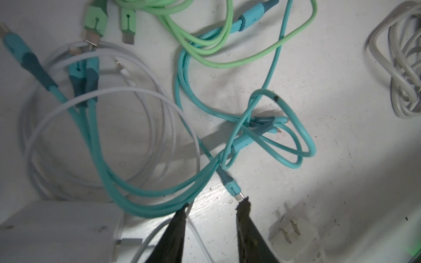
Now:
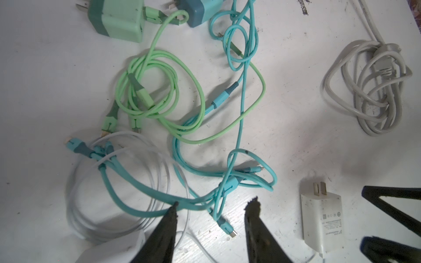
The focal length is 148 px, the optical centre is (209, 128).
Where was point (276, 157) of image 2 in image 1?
[301, 117]
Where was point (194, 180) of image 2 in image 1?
[200, 121]
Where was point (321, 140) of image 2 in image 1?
[351, 109]
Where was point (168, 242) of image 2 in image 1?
on the gripper
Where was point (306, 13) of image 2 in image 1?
out of view
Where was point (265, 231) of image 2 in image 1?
on the gripper
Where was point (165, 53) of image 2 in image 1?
out of view
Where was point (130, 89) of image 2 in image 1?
out of view
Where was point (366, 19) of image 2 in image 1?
out of view
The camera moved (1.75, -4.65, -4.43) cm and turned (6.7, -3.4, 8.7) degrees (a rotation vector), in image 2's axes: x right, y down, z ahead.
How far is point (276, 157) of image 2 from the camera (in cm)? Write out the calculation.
In image 1: (301, 117)
Lens distortion: small
Without the rotation = (301, 117) rotated by (-6.7, 3.4, -8.7) degrees = (311, 119)
Parallax in y = 119 - 157 = -38 px
Pixels from centre = 119 - 128 = -9 px
Depth = (focal length * move down - pixels from centre * move ahead) / parallax = (148 * (-4.65) - (-9) * (-4.43)) / (-38) = (-688.2 - 39.87) / (-38) = -728.07 / (-38) = 19.2 cm
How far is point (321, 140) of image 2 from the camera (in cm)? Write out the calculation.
In image 1: (351, 109)
Lens distortion: small
Without the rotation = (351, 109) rotated by (-6.7, 3.4, -8.7) degrees = (363, 103)
Parallax in x = 363 - 321 = 42 px
Pixels from centre = 363 - 209 = 154 px
Depth = (focal length * move right - pixels from centre * move ahead) / parallax = (148 * 1.75 - 154 * (-4.43)) / 42 = (259 - (-682.22)) / 42 = 941.22 / 42 = 22.4 cm
